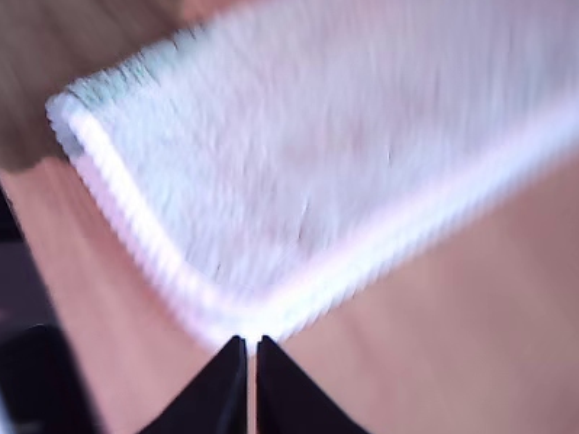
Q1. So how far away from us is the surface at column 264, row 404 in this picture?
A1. around 10.6 centimeters

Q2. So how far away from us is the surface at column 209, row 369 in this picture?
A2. around 11.2 centimeters

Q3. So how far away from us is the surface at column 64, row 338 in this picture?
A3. around 24.4 centimeters

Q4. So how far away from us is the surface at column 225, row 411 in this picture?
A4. around 9.7 centimeters

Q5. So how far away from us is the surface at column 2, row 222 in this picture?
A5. around 26.5 centimeters

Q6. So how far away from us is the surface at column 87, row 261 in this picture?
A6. around 25.6 centimeters

